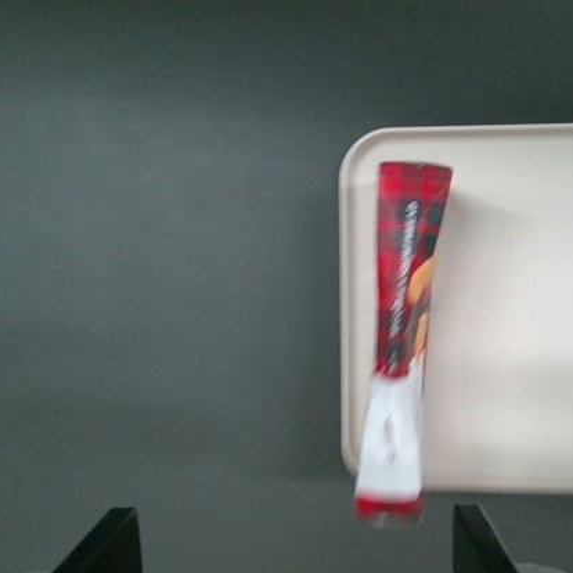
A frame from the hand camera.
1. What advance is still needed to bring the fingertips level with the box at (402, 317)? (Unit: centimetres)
14.0 centimetres in the pointing direction.
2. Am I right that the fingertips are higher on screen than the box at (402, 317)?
No.
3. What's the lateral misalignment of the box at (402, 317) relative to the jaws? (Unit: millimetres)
51 millimetres right.
